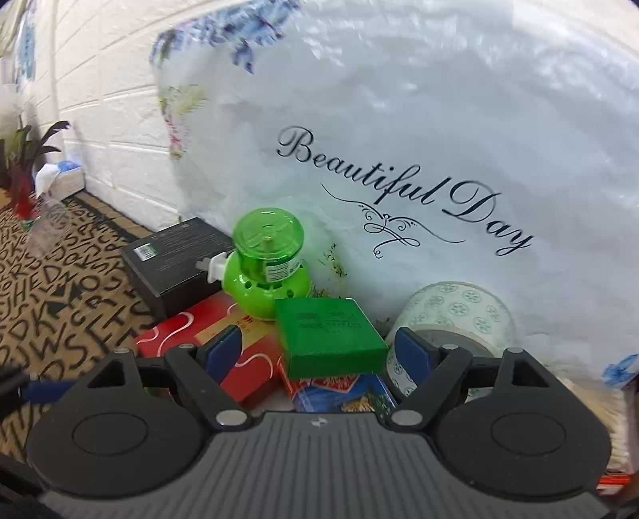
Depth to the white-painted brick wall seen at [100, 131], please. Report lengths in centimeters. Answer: 34.8
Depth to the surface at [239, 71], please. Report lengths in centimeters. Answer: 17.0
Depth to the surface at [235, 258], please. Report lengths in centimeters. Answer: 21.7
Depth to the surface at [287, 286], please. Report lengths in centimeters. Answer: 20.8
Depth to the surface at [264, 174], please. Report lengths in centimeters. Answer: 21.5
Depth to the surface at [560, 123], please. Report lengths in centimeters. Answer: 9.6
